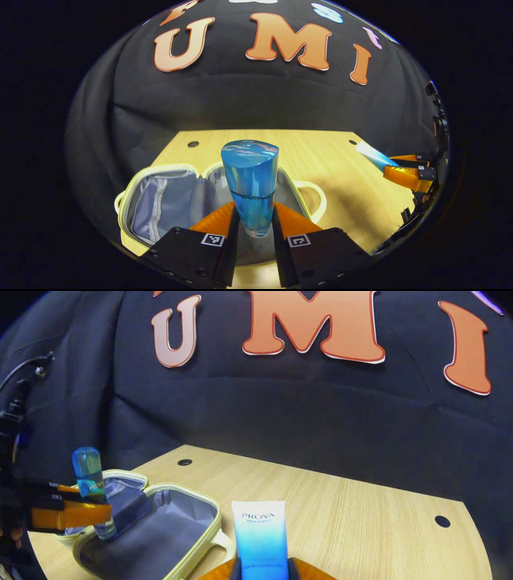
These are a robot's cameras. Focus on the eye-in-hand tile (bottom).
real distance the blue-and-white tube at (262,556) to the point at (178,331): 77.2 cm
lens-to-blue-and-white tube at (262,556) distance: 11.6 cm
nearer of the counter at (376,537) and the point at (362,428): the counter at (376,537)
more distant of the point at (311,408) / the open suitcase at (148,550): the point at (311,408)
